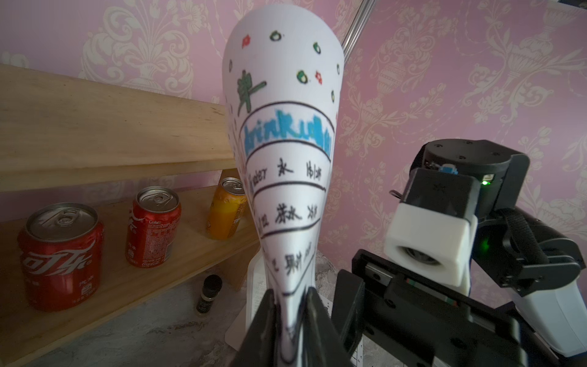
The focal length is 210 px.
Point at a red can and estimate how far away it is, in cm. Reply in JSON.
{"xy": [62, 233], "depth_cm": 21.2}
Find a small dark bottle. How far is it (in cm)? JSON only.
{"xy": [212, 282], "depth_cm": 47.6}
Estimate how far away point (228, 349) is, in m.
0.476
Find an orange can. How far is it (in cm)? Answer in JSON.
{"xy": [229, 202], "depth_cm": 38.7}
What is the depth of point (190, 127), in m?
0.293
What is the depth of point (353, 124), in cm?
79.9
